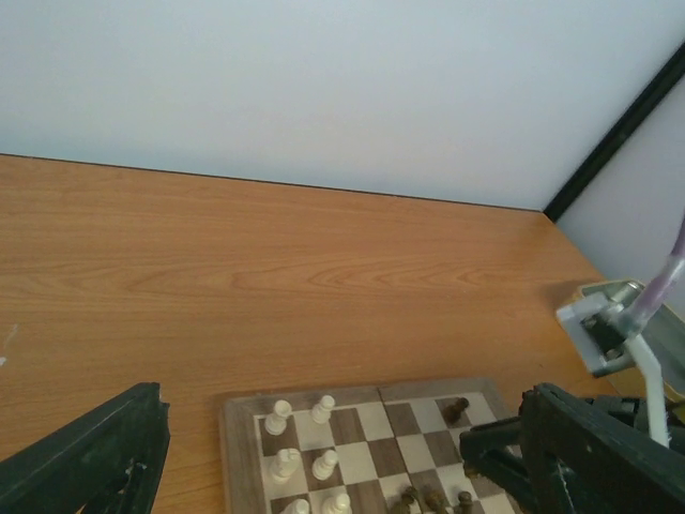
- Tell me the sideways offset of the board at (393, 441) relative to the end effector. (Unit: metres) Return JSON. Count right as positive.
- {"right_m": 0.044}
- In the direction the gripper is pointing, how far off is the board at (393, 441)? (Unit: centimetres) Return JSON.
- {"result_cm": 19.2}
